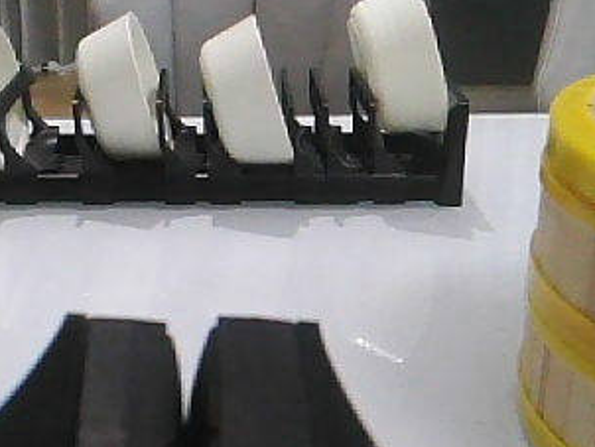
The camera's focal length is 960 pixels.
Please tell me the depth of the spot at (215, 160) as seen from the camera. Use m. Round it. approx. 0.71 meters
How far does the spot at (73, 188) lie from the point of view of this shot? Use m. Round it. approx. 0.70 meters
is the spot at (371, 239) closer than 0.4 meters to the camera nope
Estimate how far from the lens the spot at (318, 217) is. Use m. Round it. approx. 0.70 meters
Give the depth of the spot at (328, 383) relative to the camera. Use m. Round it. approx. 0.11 meters
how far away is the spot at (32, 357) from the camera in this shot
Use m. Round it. approx. 0.51 meters
